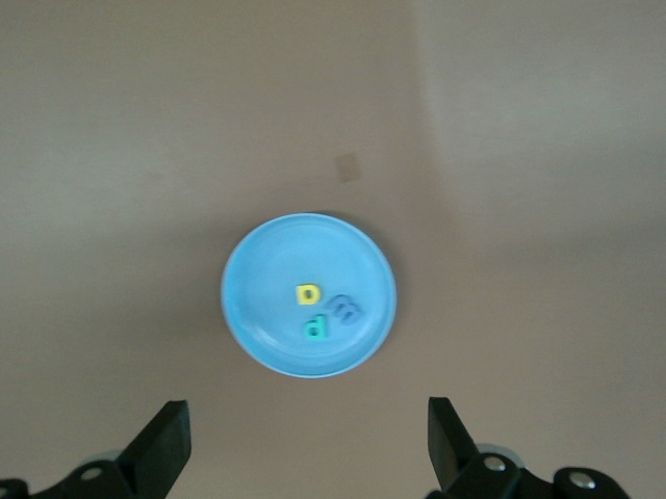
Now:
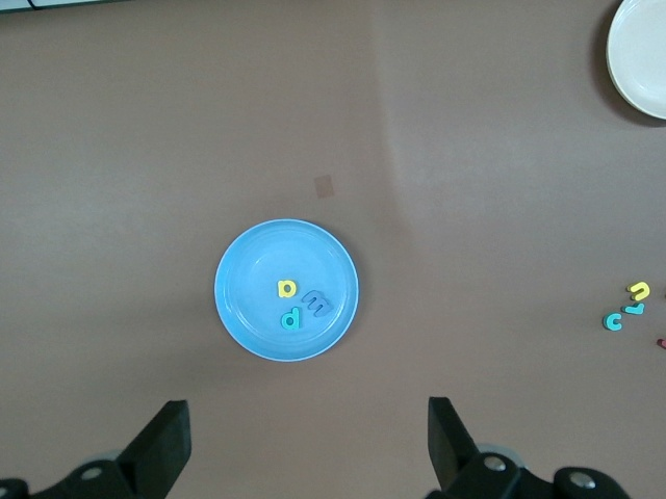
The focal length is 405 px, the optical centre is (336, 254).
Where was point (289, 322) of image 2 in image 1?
[313, 332]
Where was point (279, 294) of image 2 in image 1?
[299, 301]
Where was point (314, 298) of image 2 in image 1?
[341, 304]
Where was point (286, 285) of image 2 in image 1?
[307, 290]
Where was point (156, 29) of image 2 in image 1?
out of view
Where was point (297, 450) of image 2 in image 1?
[328, 466]
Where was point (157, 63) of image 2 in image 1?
[126, 16]
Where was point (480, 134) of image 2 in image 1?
[551, 88]
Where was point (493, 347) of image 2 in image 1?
[557, 353]
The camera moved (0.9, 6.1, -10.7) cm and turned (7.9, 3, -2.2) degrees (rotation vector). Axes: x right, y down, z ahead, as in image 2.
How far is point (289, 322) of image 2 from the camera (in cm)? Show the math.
Match in image 1: (313, 332)
Lens distortion: small
With the camera's turn undone = (313, 332) rotated by (-7.9, -3, 2.2) degrees = (286, 391)
Shift in y = 391 − 322 = 69 px
Pixels from centre = 391 − 254 = 137 px
Depth = (focal length × move down − pixels from centre × move ahead) / shift = (405 × 6.1 − 137 × (-10.7)) / 69 = (2470.5 − (-1465.9)) / 69 = 3936.4 / 69 = 57.0 cm
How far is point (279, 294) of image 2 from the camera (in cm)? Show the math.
Match in image 1: (299, 301)
Lens distortion: small
With the camera's turn undone = (299, 301) rotated by (-7.9, -3, 2.2) degrees = (273, 357)
Shift in y = 357 − 294 = 63 px
Pixels from centre = 357 − 254 = 103 px
Depth = (focal length × move down − pixels from centre × move ahead) / shift = (405 × 6.1 − 103 × (-10.7)) / 63 = (2470.5 − (-1102.1)) / 63 = 3572.6 / 63 = 56.7 cm
